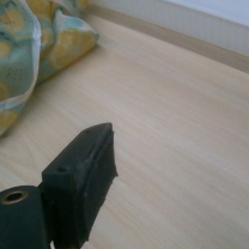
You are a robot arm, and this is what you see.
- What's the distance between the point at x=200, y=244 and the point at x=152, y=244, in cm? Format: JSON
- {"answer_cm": 3.0}
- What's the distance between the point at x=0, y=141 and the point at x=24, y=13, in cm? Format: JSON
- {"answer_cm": 11.5}
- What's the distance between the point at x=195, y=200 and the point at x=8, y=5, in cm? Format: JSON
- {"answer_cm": 23.4}
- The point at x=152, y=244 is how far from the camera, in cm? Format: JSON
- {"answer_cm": 16.3}
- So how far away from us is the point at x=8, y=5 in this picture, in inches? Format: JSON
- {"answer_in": 10.0}
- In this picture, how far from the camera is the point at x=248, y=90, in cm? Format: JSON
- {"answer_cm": 20.1}
